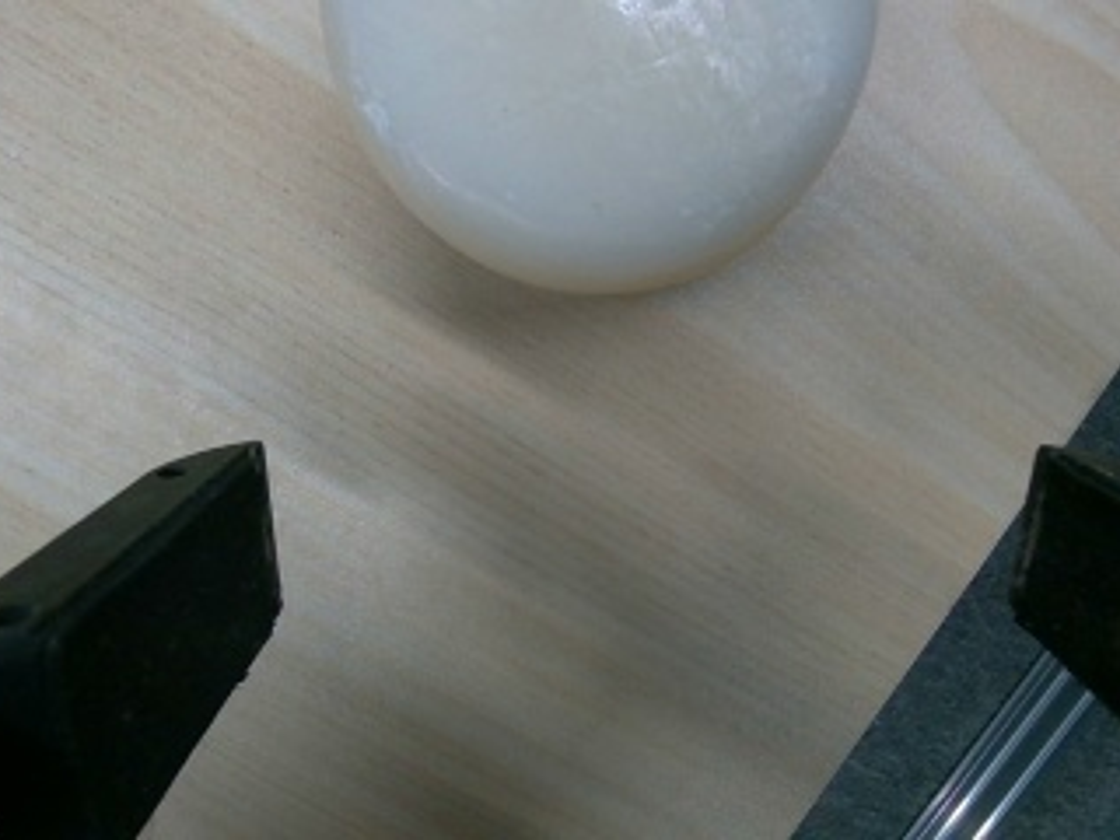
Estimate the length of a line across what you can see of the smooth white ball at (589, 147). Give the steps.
Actual span ≈ 5.5 cm
Opposite edges: (369, 147), (831, 147)
Span in pixels = 831 − 369 = 462 px
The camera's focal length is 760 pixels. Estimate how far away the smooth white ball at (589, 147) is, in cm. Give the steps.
Depth = focal length × actual span / span in pixels = 760 × 5.5 / 462 = 9.0 cm
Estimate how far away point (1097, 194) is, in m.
0.126
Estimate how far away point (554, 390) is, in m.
0.126
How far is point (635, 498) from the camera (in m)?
0.130
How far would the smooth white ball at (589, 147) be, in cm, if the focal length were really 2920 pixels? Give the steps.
Depth = focal length × actual span / span in pixels = 2920 × 5.5 / 462 = 34.8 cm
